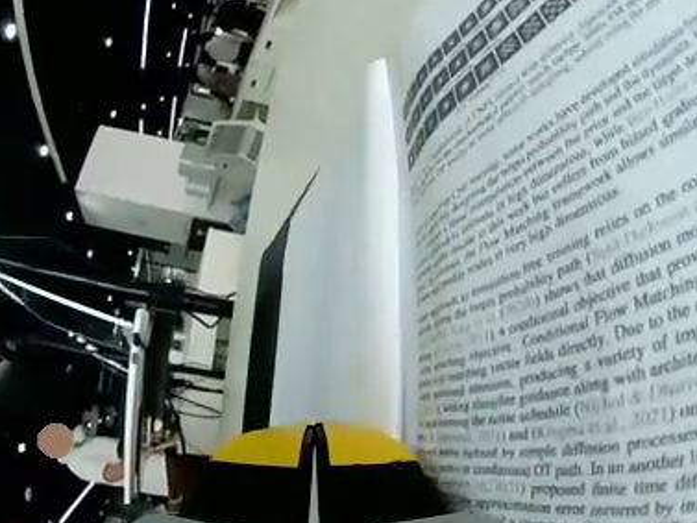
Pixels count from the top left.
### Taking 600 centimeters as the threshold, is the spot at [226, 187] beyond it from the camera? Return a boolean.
false

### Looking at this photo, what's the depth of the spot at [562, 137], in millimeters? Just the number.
70

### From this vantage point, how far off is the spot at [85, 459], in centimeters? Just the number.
162.2

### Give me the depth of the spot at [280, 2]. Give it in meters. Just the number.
2.118

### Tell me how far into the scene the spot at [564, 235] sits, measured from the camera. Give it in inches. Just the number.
2.6

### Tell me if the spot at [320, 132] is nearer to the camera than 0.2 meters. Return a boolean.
false

